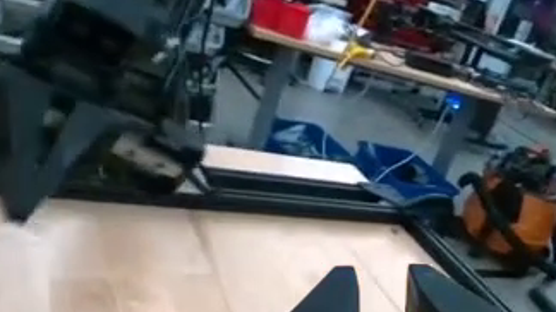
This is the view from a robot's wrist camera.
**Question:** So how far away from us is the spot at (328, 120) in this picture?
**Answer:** 3.80m.

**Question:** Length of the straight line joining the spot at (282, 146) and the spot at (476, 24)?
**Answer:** 2.70m.

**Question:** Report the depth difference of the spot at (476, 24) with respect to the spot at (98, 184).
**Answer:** 4.11m.

